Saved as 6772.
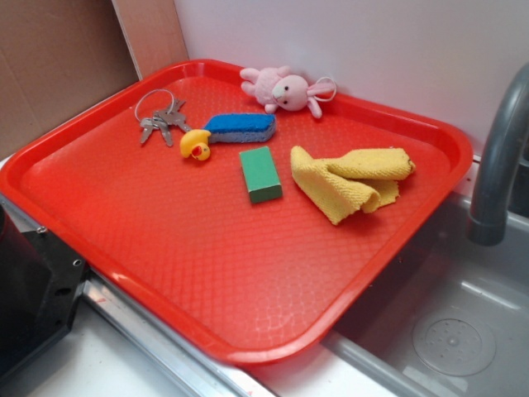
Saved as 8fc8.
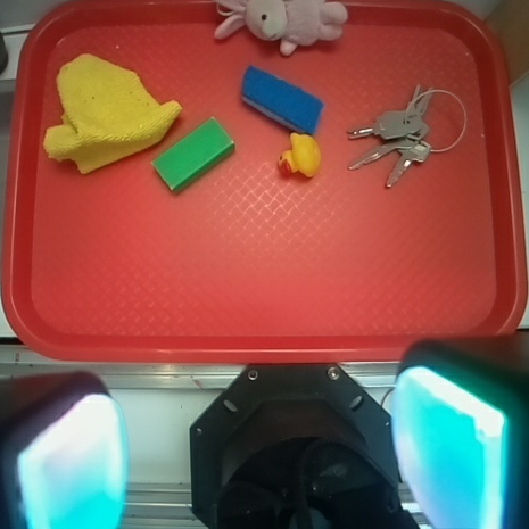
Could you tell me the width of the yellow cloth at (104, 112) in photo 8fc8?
approximately 3.1 inches
